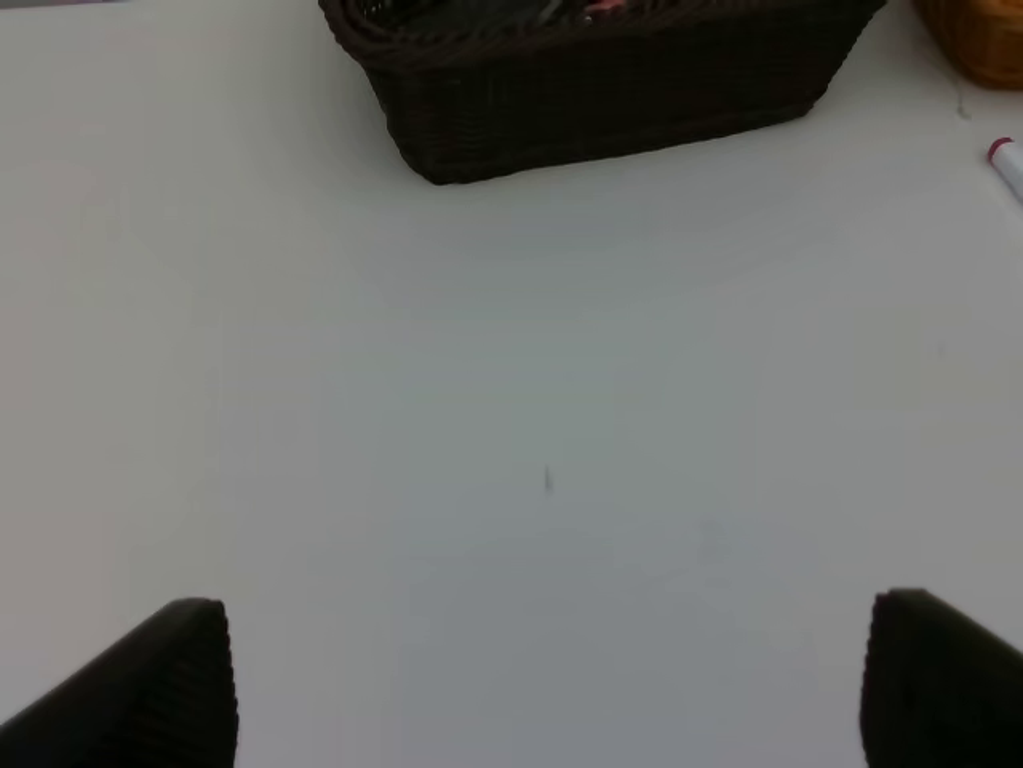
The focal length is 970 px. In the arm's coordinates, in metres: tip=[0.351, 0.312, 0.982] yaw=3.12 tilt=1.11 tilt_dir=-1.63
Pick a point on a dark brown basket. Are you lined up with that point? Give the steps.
Dark brown basket: pixel (608, 88)
Where the gripper would land if lowered straight down: below the picture
Gap right in the picture ≈ 0.052 m
Gap up in the picture ≈ 0.363 m
Picture right, in the arm's axes = (cos(yaw), sin(yaw)) = (cos(3.12), sin(3.12)) = (-1.000, 0.022)
Picture up, in the arm's axes = (-sin(yaw), cos(yaw)) = (-0.022, -1.000)
Move = gap right × picture right + gap up × picture up = 0.052 × (-1.000, 0.022) + 0.363 × (-0.022, -1.000) = (-0.060, -0.362) m
New position = tip + move = (0.351, 0.312) + (-0.060, -0.362) = (0.291, -0.050) m
Length of the move = √((-0.060)² + (-0.362)²) = 0.367 m
Lined up (within 0.02 m)? 0.367 ≥ 0.02, so no
